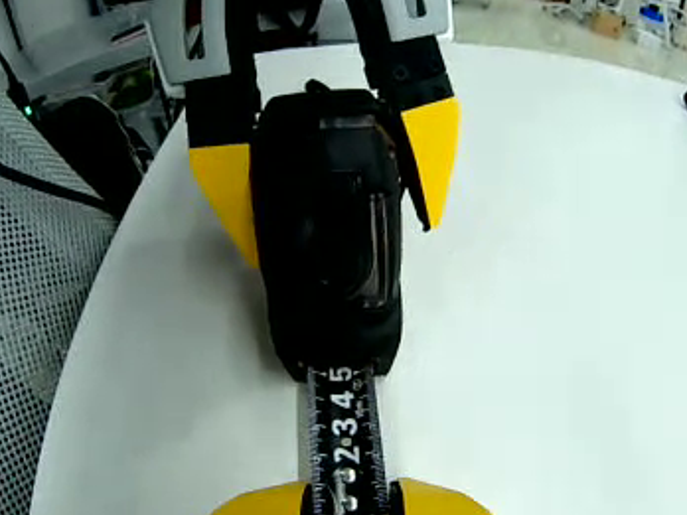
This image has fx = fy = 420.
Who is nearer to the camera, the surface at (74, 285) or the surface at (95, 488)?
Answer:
The surface at (95, 488).
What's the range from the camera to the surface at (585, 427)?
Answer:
About 0.133m.
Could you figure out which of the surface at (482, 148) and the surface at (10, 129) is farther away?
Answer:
The surface at (482, 148).
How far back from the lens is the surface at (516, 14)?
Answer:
About 2.959m.
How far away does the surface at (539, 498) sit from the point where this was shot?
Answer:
About 0.118m.
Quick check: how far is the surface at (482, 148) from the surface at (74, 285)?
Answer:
About 0.266m.
